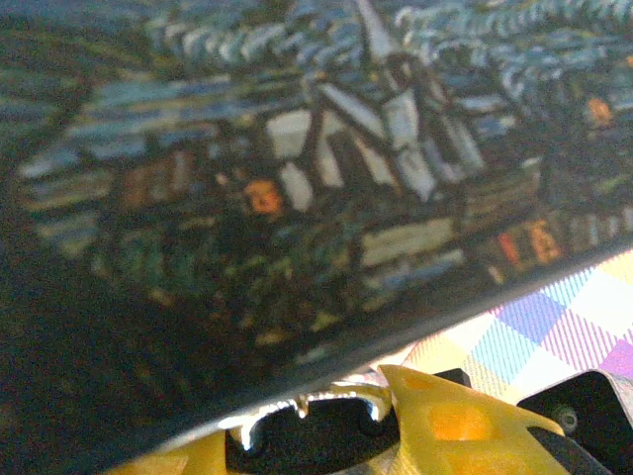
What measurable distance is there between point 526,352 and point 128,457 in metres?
0.809

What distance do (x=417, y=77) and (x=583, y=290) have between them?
0.809m

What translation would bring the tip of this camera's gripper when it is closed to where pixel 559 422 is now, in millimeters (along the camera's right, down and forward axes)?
(85, 28, 39)

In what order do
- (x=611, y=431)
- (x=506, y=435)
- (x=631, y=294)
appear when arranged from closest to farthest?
1. (x=506, y=435)
2. (x=611, y=431)
3. (x=631, y=294)

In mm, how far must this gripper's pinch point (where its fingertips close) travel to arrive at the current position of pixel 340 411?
25

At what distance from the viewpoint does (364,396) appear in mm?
72

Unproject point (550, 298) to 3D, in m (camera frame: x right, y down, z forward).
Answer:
(0.451, 0.112, 0.724)

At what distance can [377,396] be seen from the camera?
0.237ft

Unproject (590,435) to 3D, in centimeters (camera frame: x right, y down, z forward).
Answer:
(8.9, 6.3, 12.2)

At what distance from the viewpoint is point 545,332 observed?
711 mm

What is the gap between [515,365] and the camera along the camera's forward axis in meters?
0.716

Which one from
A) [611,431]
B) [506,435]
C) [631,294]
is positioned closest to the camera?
[506,435]

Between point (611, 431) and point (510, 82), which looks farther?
point (611, 431)

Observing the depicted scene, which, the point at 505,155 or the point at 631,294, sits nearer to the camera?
the point at 505,155

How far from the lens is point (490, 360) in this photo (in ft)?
2.421

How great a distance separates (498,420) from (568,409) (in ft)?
0.301

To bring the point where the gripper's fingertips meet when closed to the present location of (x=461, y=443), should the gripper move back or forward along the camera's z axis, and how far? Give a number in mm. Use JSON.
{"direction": "back", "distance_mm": 35}

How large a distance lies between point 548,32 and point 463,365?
2.584ft

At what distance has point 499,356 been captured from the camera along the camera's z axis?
2.401 feet

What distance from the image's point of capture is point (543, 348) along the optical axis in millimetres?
704

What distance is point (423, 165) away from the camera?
6.3cm

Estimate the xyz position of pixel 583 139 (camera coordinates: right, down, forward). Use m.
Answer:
(0.046, -0.017, 0.065)

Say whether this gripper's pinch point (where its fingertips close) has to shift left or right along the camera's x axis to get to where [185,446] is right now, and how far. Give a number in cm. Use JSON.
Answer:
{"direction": "left", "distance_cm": 1.9}

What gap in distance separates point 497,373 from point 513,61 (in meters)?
0.784

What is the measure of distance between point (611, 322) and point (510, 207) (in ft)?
2.617

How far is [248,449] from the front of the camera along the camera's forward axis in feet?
0.190

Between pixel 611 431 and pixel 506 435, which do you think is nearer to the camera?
pixel 506 435
